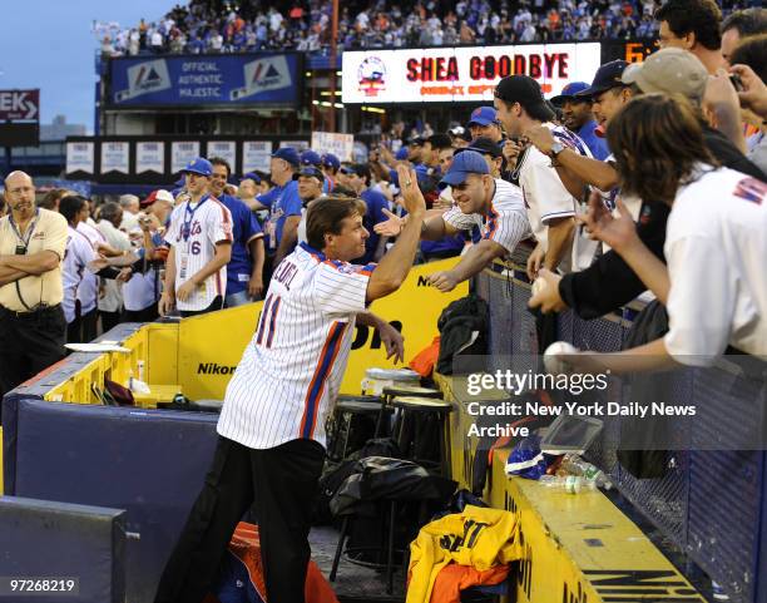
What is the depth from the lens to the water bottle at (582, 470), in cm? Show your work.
Edges: (561, 465), (612, 483)
Real size across the view ≈ 22.6 cm
Size in the image = √((612 - 561)² + (483 - 465)²) = 54 px
Focal length ≈ 1200 px
Depth = focal length × real size / size in the image = 1200 × 22.6 / 54 = 502.2 cm
